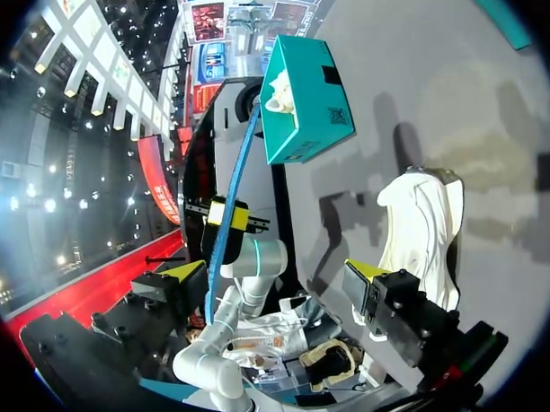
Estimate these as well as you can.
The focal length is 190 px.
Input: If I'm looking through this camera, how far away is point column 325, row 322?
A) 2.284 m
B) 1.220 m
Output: B
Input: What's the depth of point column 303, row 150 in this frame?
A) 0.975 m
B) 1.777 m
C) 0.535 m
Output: C
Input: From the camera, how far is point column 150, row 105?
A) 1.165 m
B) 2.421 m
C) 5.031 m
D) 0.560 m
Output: C
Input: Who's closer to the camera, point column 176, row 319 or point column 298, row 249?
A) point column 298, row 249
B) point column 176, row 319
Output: B
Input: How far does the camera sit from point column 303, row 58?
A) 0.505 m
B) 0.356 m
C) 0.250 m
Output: B
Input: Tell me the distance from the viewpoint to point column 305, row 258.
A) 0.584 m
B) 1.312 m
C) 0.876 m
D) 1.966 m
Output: C
